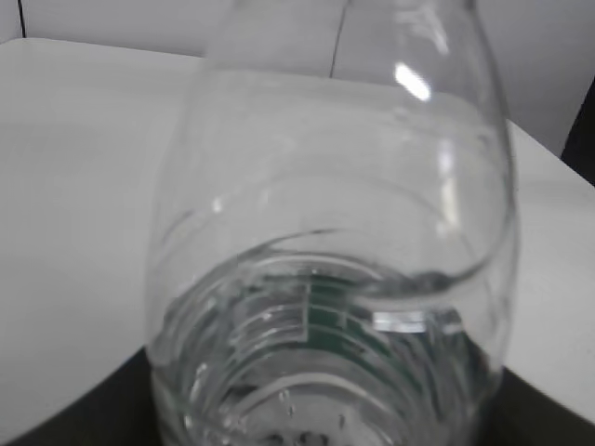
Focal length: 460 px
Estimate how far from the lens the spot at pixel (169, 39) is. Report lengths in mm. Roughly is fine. 602 mm
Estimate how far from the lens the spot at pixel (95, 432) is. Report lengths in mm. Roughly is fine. 69 mm
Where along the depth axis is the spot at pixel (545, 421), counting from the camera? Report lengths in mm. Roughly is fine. 71 mm
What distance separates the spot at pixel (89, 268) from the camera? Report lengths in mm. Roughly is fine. 243 mm
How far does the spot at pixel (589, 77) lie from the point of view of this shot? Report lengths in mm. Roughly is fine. 621 mm
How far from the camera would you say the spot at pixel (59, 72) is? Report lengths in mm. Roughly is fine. 482 mm
